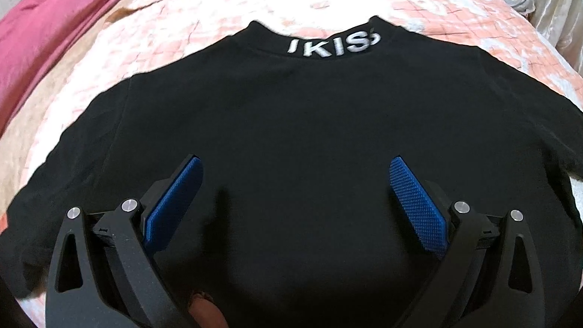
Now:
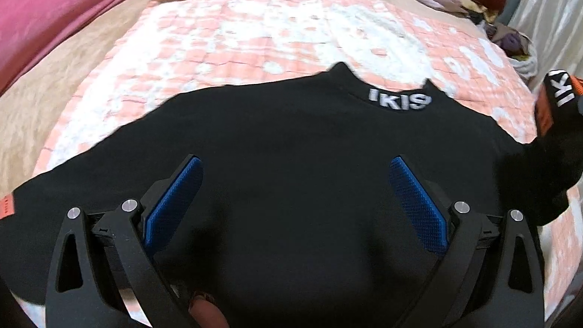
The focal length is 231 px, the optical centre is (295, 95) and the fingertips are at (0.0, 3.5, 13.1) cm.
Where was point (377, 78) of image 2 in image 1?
[313, 31]
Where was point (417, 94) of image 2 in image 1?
[355, 33]
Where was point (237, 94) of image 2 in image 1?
[143, 79]
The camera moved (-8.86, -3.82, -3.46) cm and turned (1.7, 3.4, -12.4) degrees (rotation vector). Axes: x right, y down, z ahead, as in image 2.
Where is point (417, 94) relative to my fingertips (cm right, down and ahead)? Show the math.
In image 1: (355, 33)
Lens distortion: too large to triangulate
Depth ~ 24.4 cm
Right of the camera ~ 14.4 cm
Down from the camera ~ -0.2 cm
From the fingertips = (right, down, depth) - fingertips = (14.4, -0.2, 24.4) - (0.0, 3.5, 13.1) = (14.4, -3.7, 11.3) cm
Between the fingers? no
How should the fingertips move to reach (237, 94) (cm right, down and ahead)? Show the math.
In image 1: (143, 79)
Lens distortion: too large to triangulate
Depth ~ 20.1 cm
Right of the camera = (x - centre x) * depth / focal length = (237 - 295) * 20.1 / 231 = -5.0 cm
Down from the camera = (y - centre y) * depth / focal length = (94 - 95) * 20.1 / 231 = -0.1 cm
From the fingertips = (right, down, depth) - fingertips = (-5.0, -0.1, 20.1) - (0.0, 3.5, 13.1) = (-5.0, -3.6, 7.0) cm
Between the fingers? no
